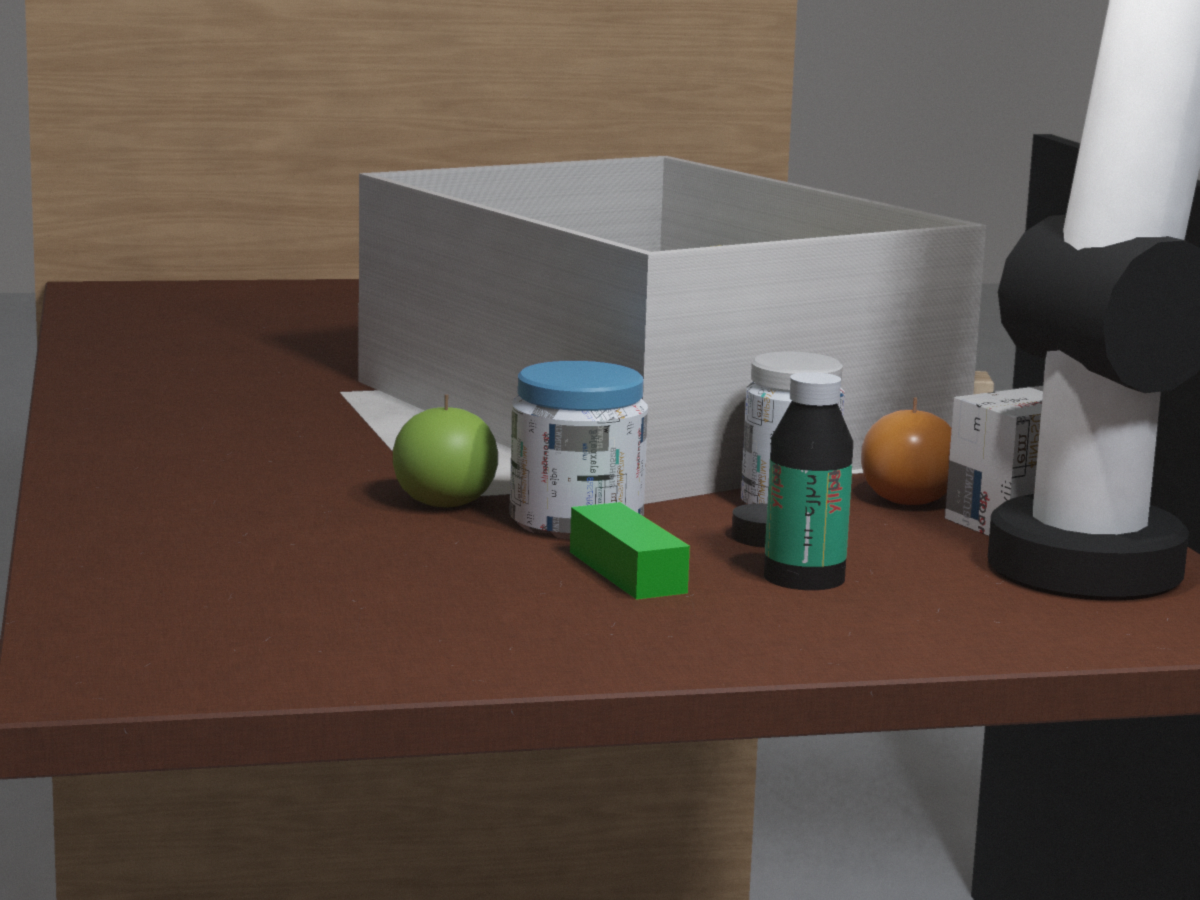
| estimated depth of the block near x=629, y=550 (meters) | 1.31 |
| the bottle near x=809, y=488 z-depth (meters) | 1.31 |
| depth excess of the surface at x=947, y=860 over the surface at x=384, y=355 (meters) | 0.93 |
| the surface at x=290, y=150 camera depth (meters) | 2.20 |
